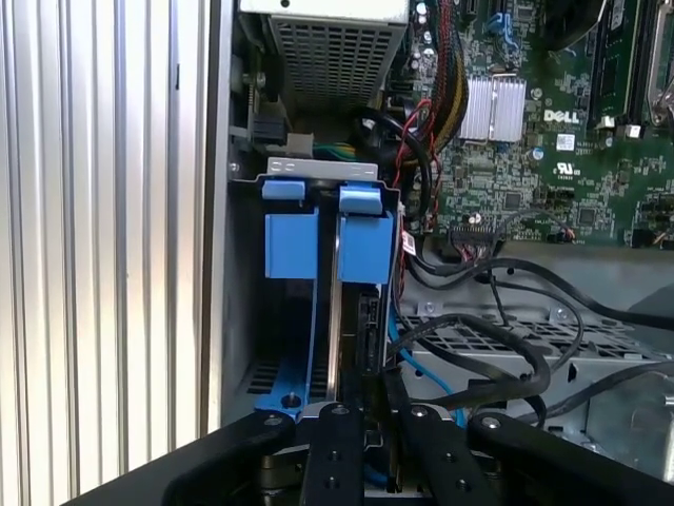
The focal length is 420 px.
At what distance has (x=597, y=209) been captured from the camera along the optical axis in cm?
31.0

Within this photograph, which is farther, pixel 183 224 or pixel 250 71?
pixel 183 224

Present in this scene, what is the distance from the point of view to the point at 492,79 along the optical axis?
0.291 meters

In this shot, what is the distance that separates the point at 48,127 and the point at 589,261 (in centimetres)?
42.5

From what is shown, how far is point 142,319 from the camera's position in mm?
326

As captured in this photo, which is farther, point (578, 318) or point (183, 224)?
point (183, 224)

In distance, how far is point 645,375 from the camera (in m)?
0.200

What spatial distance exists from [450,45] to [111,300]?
0.974 feet

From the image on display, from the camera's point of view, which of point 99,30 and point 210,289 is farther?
point 99,30

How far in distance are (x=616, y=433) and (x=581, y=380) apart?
0.031 meters

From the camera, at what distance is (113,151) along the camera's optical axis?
1.025 feet

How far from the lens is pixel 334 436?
0.309ft

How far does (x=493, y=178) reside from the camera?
303 millimetres

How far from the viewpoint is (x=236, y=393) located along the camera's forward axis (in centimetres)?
19.8

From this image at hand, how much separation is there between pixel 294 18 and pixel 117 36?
0.225 metres

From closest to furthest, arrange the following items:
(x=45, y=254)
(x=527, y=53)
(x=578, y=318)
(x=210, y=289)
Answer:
(x=210, y=289) → (x=578, y=318) → (x=527, y=53) → (x=45, y=254)

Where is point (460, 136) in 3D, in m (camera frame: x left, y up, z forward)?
(-0.088, 0.087, 0.295)

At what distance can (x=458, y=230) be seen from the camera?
0.305 metres

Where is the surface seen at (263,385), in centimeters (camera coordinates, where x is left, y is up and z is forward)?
(3.7, -6.5, 21.5)

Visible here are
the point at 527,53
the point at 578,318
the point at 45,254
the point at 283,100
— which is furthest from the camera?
the point at 45,254

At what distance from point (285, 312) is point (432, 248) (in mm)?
118

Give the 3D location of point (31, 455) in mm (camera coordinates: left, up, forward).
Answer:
(245, -158, 331)

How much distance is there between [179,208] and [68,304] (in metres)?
0.115
